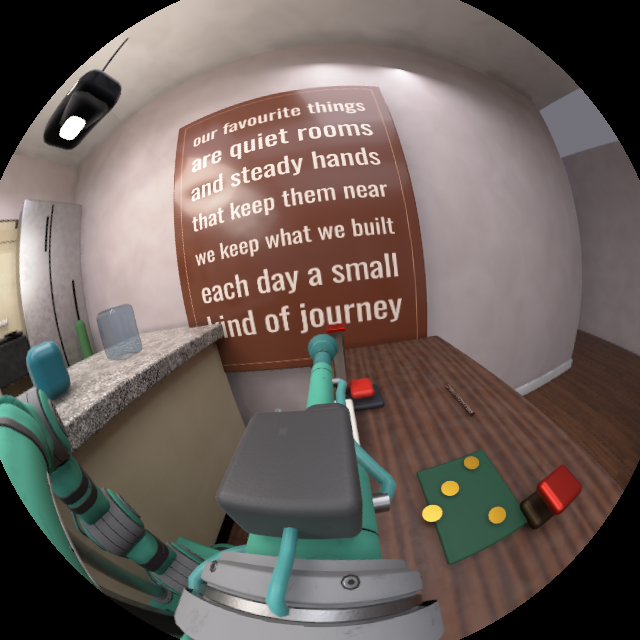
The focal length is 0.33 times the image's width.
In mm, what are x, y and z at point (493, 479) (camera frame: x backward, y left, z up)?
(-220, -335, -308)

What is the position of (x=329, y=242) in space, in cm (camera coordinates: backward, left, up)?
(-95.0, -4.5, 36.7)

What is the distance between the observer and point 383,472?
0.224 ft

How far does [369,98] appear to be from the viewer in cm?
71.9

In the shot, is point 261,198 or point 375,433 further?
point 261,198

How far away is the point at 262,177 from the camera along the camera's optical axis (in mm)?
875

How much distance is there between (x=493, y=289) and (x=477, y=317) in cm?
22.6

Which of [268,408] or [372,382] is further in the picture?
[268,408]

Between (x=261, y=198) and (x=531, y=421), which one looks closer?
(x=531, y=421)

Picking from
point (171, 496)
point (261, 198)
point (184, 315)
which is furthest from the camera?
point (184, 315)

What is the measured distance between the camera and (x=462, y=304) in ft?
3.498

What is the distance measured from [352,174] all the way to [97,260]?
215.2cm

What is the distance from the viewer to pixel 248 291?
1.016m

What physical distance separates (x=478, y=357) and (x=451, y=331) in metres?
0.345

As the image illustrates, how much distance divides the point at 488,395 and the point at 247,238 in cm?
119.3

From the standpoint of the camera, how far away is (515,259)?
0.972 meters

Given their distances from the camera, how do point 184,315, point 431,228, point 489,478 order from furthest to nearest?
point 184,315 > point 431,228 > point 489,478

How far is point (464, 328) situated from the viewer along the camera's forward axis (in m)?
1.100

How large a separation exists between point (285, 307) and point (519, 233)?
169.1 cm

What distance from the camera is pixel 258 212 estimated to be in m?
0.922

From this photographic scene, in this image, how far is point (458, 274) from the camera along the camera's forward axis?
3.369 ft

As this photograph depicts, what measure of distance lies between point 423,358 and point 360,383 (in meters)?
0.371

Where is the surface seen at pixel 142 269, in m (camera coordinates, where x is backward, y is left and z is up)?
(-1.071, 1.240, 0.353)
